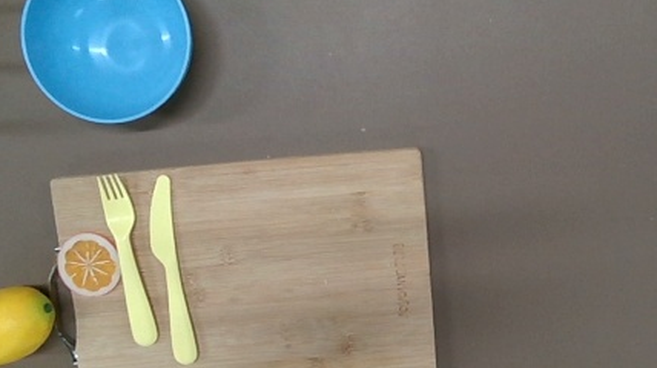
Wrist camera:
Suppose a sheet of paper hides the photo's left half. Would most of the orange at <86, 256> be hidden?
yes
In a largest-first ranking, would it be wrong to place the orange at <86, 256> behind the cutting board at <306, 262>?
no
Which would take more copies to span the length of a table: the orange at <86, 256> or the cutting board at <306, 262>?
the orange
